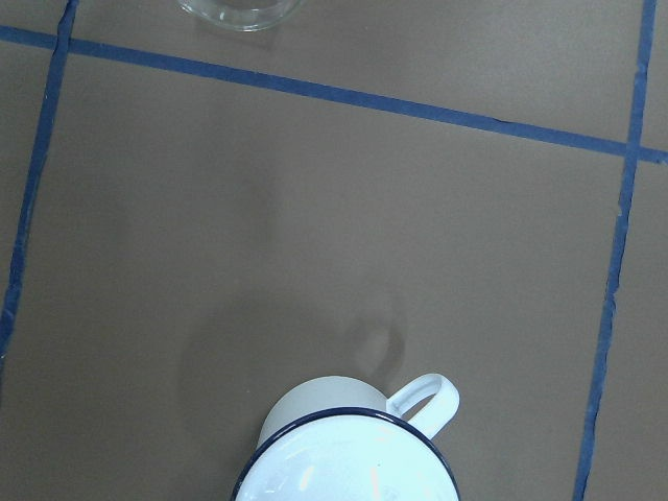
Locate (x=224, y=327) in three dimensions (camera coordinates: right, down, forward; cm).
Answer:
(-7.3, 5.0, 32.3)

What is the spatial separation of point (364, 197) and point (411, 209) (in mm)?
33

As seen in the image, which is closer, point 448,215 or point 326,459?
point 326,459

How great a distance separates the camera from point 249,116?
1.069ft

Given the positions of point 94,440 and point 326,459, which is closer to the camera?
point 326,459

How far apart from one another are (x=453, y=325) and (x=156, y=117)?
24.4 centimetres

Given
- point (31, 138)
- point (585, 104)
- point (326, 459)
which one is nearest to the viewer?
point (326, 459)

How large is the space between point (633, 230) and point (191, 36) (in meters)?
0.334

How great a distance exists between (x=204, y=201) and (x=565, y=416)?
290 millimetres

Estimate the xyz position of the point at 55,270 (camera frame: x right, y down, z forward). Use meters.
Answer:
(-0.181, 0.012, 0.315)

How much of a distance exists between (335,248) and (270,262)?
0.146ft

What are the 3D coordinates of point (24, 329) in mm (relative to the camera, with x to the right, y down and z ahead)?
(-201, 50, 313)

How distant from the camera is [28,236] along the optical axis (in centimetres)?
31.4

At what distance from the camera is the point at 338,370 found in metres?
0.328

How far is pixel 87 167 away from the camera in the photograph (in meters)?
0.318

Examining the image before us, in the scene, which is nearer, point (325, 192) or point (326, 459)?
point (326, 459)

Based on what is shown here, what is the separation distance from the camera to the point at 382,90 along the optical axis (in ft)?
1.091

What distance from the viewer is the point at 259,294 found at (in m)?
0.325

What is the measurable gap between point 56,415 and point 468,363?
10.82 inches

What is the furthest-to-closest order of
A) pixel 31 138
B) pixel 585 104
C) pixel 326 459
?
pixel 585 104 > pixel 31 138 > pixel 326 459

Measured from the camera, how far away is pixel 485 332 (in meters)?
0.335

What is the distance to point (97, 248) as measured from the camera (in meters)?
0.317

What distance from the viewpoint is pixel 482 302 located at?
33.5cm
